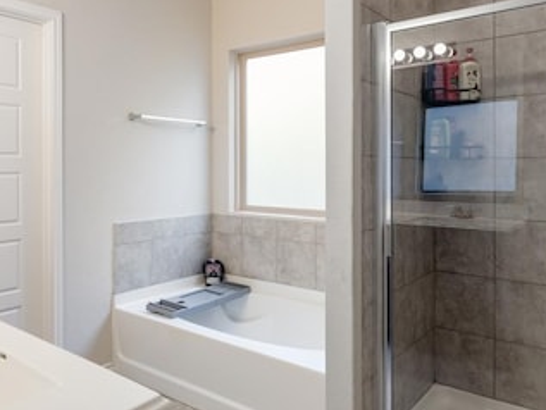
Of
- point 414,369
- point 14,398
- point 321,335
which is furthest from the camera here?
point 321,335

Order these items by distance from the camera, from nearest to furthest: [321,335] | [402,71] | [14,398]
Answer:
[14,398], [402,71], [321,335]

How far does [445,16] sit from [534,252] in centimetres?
117

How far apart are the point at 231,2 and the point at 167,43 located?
0.57 metres

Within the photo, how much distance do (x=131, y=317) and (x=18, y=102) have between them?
1.32m

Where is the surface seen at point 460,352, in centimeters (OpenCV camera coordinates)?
(93, 73, 252)

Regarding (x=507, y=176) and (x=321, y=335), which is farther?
(x=321, y=335)

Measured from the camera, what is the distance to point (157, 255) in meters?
2.97

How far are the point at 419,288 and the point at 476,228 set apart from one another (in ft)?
1.28

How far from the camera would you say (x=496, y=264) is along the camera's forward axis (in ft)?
7.81

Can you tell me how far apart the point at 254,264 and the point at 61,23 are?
1.87 m

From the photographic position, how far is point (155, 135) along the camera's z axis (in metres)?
2.91

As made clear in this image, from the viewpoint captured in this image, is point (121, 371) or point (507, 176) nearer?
point (507, 176)

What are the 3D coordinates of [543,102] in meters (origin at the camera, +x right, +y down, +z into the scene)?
(1.18, -0.46, 2.14)

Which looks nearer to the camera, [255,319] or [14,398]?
[14,398]

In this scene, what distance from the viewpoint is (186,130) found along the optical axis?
10.2 feet

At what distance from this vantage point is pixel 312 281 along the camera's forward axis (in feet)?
9.63

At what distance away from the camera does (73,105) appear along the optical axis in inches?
95.1

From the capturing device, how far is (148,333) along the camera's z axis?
258 centimetres

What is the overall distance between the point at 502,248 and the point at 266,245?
1.37m

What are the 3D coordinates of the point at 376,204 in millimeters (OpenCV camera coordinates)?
(403, -10, 1924)

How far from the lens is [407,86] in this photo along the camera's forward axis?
2.06 metres

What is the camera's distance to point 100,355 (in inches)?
106
